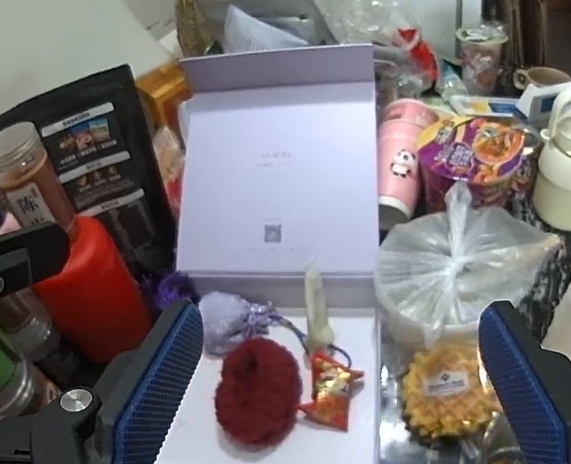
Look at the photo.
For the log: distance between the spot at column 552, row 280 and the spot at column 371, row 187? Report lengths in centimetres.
approximately 24.9 centimetres
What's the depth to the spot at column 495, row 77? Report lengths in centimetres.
approximately 73.7 centimetres
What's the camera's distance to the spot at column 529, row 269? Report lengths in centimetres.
approximately 36.6 centimetres
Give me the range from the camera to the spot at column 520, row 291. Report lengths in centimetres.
approximately 36.7 centimetres
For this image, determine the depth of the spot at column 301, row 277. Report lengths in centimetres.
approximately 48.1 centimetres
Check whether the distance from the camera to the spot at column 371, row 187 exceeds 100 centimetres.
no
